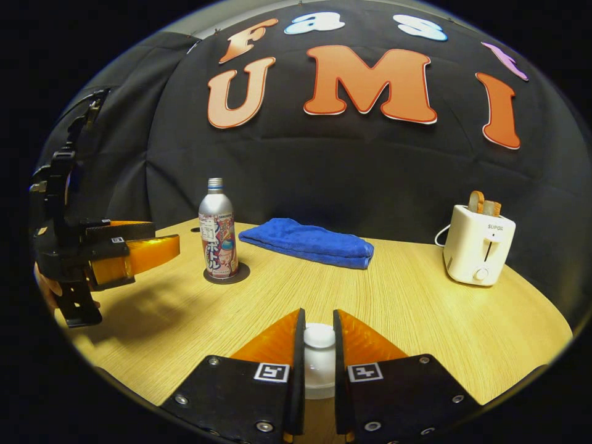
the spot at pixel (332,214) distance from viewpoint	60.4 centimetres
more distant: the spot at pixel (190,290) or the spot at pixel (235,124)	the spot at pixel (235,124)
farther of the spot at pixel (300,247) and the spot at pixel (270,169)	the spot at pixel (270,169)
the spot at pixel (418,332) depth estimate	19.7 centimetres
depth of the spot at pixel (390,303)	27.5 centimetres
